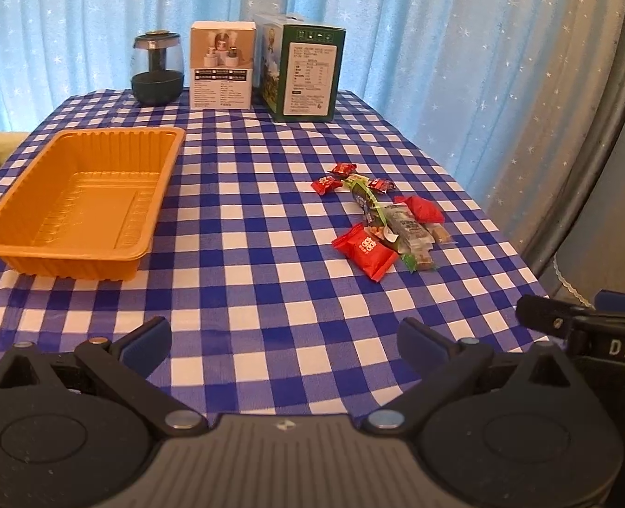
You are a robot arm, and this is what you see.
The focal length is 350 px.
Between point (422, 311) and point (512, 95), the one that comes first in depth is point (422, 311).
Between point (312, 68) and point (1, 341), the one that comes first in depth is point (1, 341).
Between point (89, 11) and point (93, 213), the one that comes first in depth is point (93, 213).
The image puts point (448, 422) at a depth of 58 mm.
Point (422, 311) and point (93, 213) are 420 mm apart.
